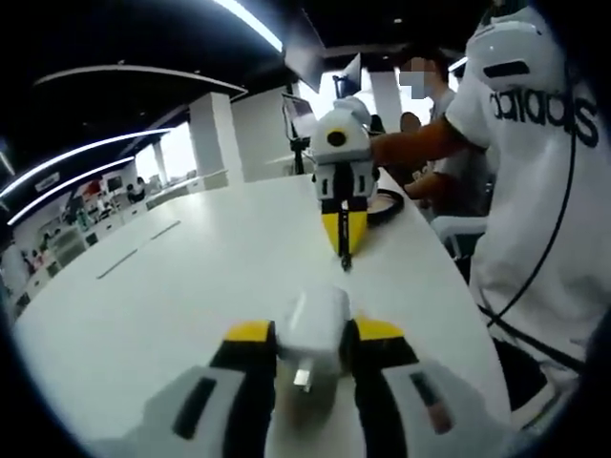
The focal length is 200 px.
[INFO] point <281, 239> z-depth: 28.4 centimetres.
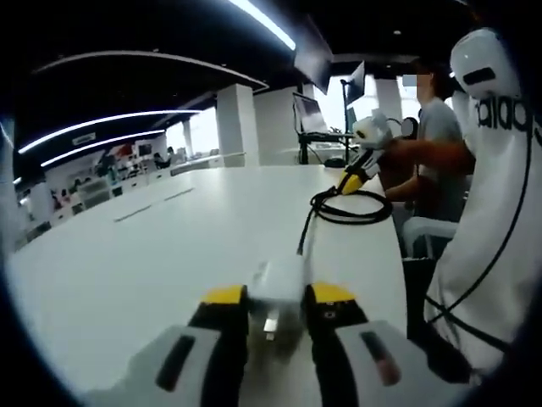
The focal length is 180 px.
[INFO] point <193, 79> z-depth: 308.0 centimetres.
